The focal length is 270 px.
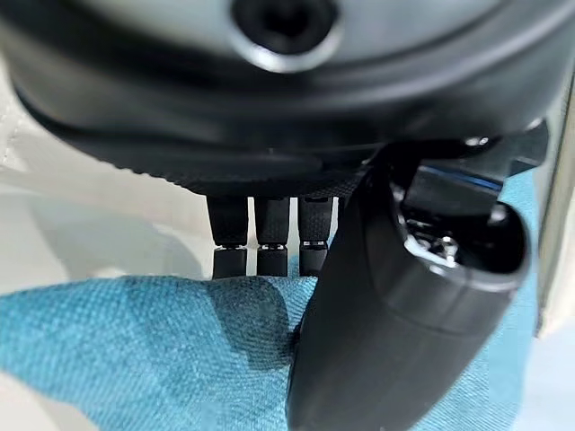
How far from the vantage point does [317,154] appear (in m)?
0.06

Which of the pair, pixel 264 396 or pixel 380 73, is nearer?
pixel 380 73

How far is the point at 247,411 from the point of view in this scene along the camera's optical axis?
8.6 centimetres

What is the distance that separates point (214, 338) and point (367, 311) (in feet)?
0.15

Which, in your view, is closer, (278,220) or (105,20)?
(105,20)

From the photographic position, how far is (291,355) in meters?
0.09

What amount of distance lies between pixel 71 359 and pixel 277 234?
0.10m

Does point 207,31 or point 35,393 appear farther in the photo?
point 35,393

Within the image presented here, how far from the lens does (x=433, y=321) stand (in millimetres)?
55

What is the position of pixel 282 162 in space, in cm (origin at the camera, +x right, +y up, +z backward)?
(-0.4, 1.4, -6.1)

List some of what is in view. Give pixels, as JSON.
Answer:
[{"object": "cloth", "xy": [136, 350]}]

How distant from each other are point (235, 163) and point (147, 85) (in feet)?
0.07

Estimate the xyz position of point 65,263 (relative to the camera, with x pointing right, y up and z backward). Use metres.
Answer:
(-0.140, -0.023, -0.162)

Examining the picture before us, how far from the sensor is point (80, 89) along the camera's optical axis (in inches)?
1.84

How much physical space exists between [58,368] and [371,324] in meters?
0.08

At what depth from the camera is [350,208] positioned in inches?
2.67

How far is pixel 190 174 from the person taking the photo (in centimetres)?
6.8

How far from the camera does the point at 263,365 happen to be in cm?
8.6
